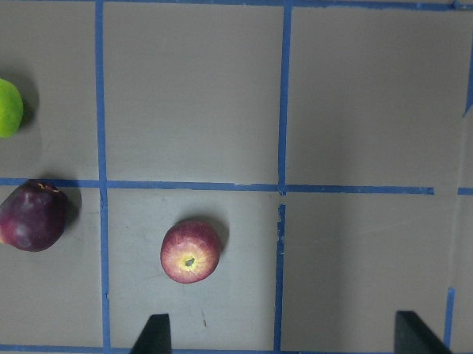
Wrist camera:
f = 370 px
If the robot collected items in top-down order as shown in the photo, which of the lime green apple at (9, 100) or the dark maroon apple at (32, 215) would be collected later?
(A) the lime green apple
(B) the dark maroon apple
B
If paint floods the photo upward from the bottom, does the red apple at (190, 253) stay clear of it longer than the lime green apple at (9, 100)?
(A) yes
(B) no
B
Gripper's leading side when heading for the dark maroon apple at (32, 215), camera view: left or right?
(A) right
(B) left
B
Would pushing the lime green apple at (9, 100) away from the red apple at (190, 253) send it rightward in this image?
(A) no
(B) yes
A
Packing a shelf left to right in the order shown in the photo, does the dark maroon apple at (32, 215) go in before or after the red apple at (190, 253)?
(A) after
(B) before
B
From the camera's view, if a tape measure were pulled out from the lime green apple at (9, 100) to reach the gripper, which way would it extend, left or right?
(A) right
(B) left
A
